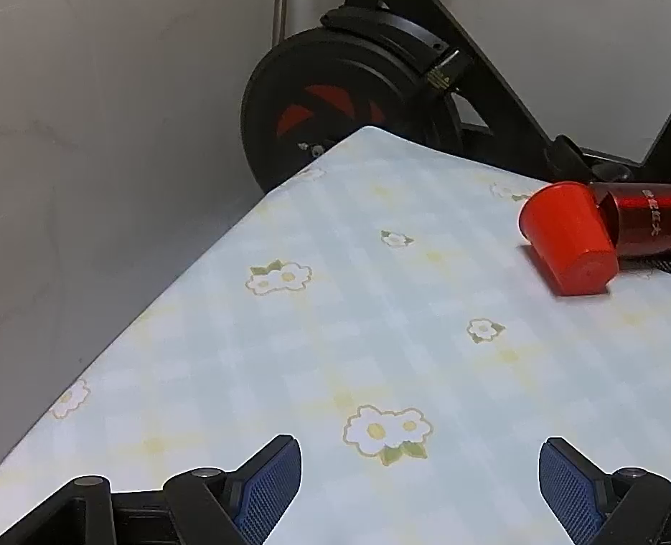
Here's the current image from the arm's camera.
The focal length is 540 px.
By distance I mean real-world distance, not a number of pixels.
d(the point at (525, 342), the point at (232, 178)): 979 mm
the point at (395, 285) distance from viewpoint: 358 mm
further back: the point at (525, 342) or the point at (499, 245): the point at (499, 245)
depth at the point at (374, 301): 345 mm
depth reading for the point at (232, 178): 1190 mm
